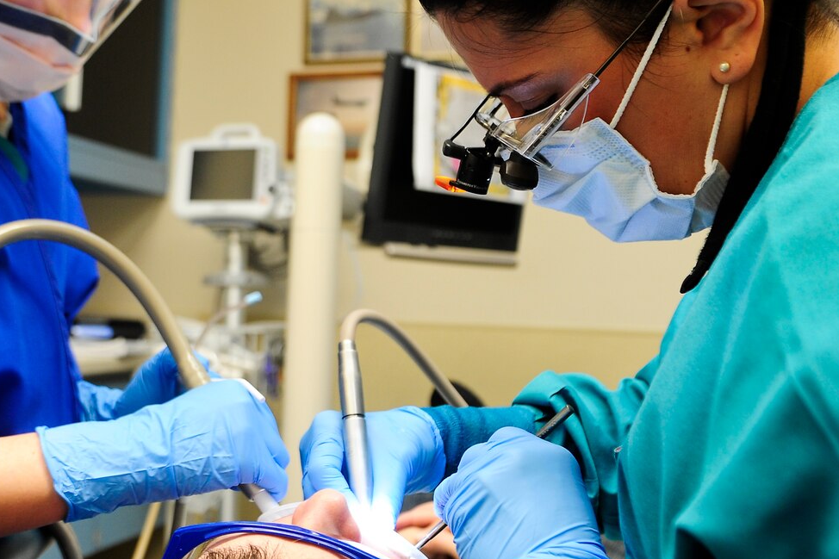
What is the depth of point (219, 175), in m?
2.76
